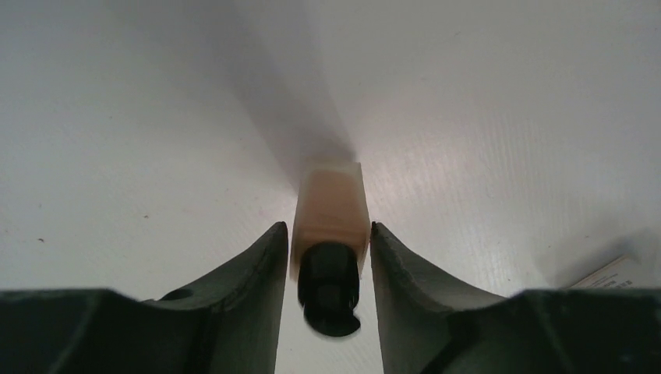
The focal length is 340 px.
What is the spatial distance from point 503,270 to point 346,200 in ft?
0.538

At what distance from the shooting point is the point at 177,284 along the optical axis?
0.742ft

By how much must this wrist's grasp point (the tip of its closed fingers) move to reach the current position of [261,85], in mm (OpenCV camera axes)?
(-34, -70, 20)

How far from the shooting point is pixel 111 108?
16.8 cm

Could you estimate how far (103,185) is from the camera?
0.188 meters

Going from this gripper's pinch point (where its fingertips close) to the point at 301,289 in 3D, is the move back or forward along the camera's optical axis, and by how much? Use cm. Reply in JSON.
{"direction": "back", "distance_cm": 2.8}

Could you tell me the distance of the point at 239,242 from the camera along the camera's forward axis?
0.702 feet

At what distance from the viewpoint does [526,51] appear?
0.172 meters

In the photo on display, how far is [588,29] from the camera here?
0.170 m

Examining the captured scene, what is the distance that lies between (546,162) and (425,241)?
0.291 feet

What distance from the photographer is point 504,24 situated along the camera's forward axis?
0.541 ft

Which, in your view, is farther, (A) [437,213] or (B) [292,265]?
(A) [437,213]

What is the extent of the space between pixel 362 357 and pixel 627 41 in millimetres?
275

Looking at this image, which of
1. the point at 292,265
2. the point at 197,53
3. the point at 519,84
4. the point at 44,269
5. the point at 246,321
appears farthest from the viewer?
the point at 44,269

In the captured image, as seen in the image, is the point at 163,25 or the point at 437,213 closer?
the point at 163,25

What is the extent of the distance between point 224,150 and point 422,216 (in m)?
0.128

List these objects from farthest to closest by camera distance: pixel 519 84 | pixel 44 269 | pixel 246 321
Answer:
pixel 44 269 > pixel 519 84 > pixel 246 321

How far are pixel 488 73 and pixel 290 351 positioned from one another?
0.243 metres

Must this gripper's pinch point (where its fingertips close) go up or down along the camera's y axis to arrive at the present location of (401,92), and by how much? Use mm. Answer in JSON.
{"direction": "up", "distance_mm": 68}

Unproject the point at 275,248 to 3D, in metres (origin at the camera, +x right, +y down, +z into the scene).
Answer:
(-0.018, 0.019, 0.108)

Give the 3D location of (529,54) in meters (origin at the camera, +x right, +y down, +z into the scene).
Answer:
(0.103, -0.070, 0.173)

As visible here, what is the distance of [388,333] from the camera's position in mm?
84

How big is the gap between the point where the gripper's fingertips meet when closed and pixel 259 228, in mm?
75

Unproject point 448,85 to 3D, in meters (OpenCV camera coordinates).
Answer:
(0.062, -0.055, 0.177)

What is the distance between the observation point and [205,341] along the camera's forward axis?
53mm

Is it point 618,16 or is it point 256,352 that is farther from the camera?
point 618,16

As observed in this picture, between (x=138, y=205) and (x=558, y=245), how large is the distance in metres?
0.281
